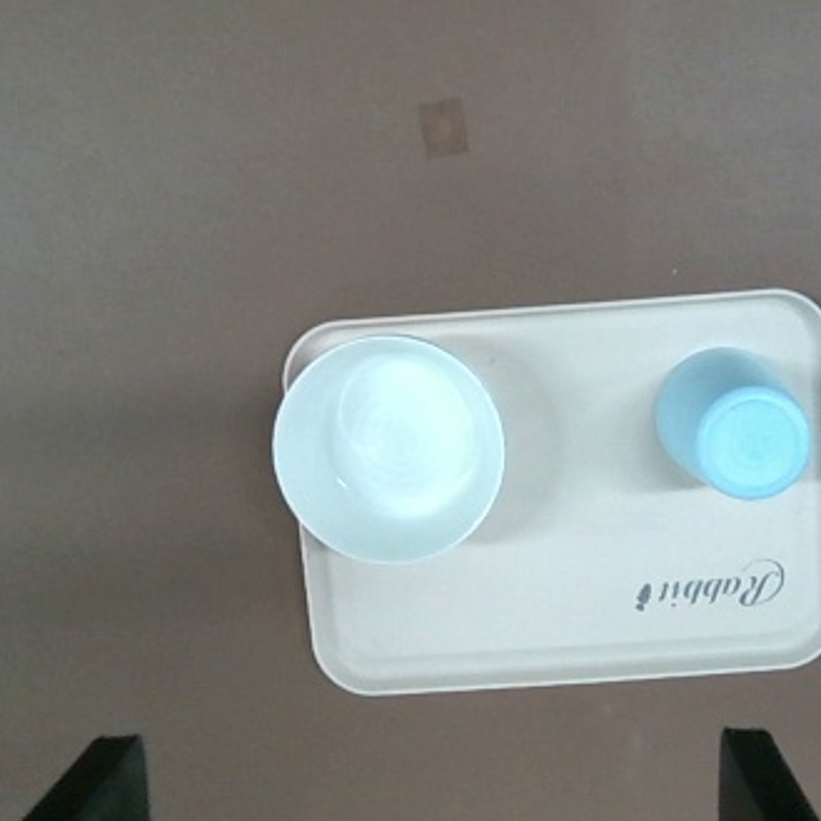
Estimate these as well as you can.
[INFO] measured distance the light blue cup at (732, 430) to the tray at (610, 572): 15 centimetres
[INFO] shallower of the tray at (610, 572) and the light blue cup at (732, 430): the light blue cup
[INFO] the light blue cup at (732, 430)_width: 6 centimetres
